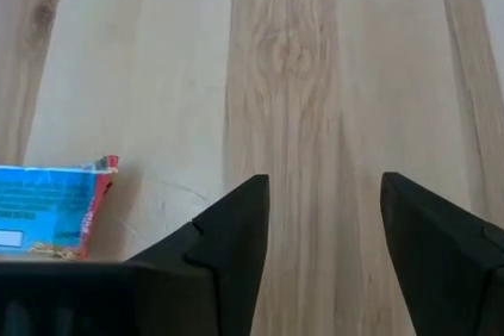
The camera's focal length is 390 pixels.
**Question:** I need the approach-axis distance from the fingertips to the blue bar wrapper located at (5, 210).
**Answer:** ~2.4 centimetres

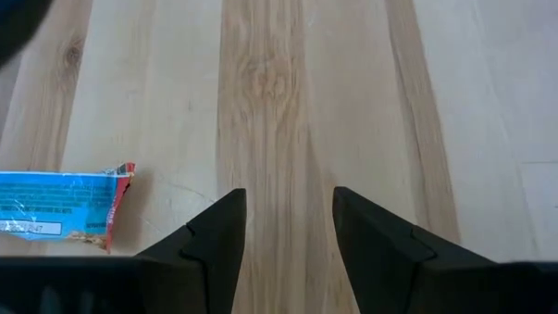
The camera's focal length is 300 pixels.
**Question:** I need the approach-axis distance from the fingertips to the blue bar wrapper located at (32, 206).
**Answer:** ~2.6 centimetres

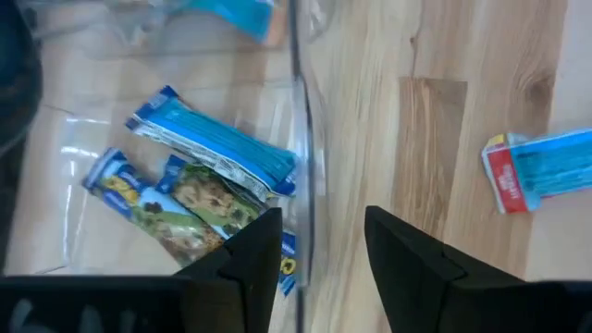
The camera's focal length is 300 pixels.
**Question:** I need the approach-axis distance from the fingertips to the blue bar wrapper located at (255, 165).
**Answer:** ~7.9 centimetres

